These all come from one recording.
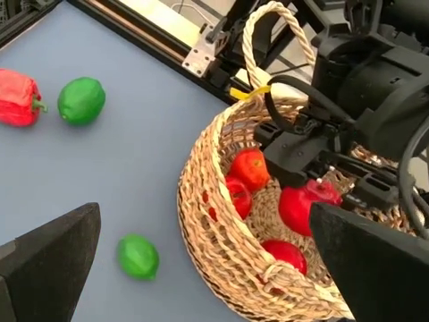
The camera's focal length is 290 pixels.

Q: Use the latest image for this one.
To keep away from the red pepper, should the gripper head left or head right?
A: right
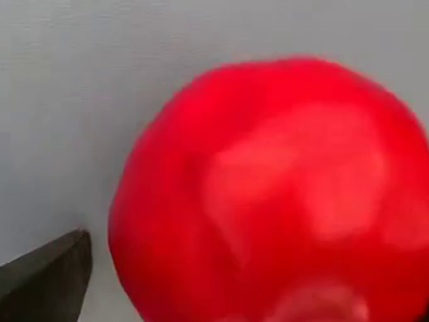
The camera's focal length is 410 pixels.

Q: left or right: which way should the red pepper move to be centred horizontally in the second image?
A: left
